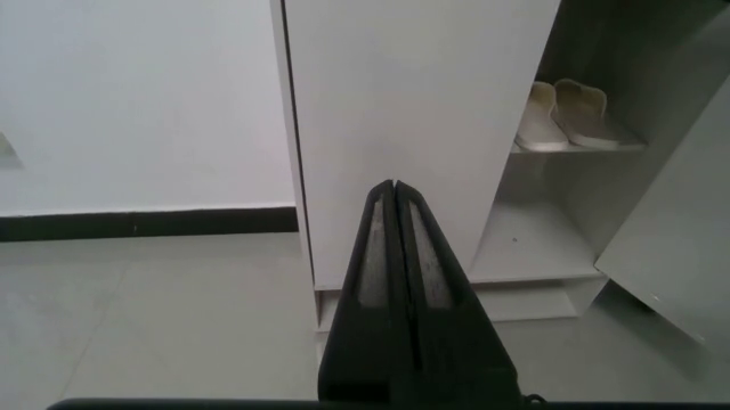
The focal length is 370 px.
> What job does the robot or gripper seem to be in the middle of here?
Probably handling shoes or a cabinet door
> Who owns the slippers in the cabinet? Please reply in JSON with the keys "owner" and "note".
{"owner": null, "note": "The photo can't show who owns the slippers."}
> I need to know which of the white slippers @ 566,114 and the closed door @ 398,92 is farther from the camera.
the white slippers
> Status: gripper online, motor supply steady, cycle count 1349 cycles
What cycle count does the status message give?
1349 cycles
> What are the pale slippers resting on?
A shelf inside the cabinet
